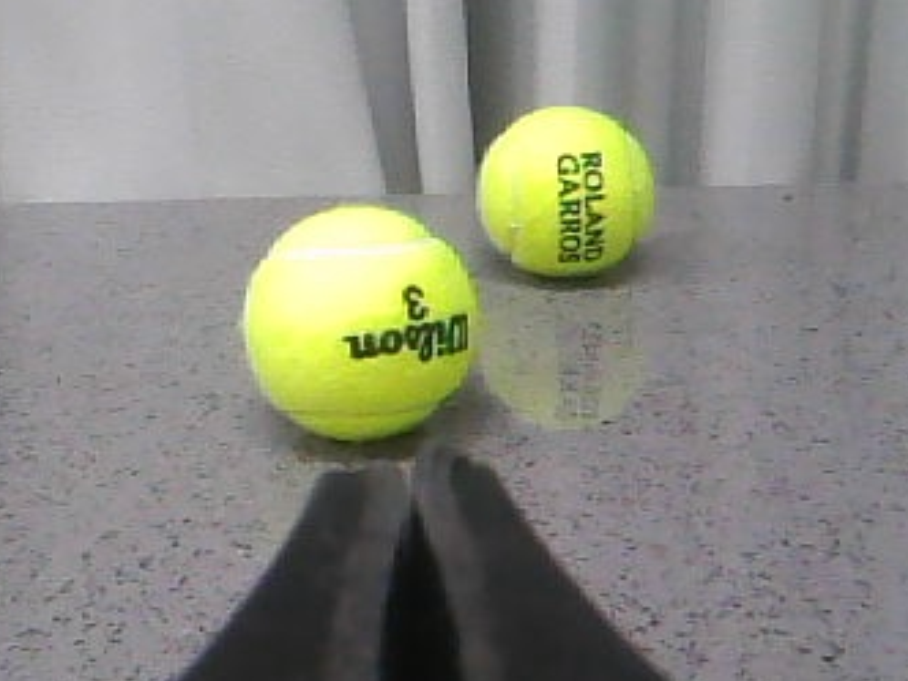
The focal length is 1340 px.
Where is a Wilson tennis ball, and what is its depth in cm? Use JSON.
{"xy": [362, 310], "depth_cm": 36.4}
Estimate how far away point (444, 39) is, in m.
0.641
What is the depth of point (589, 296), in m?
0.512
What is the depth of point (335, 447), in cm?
39.4
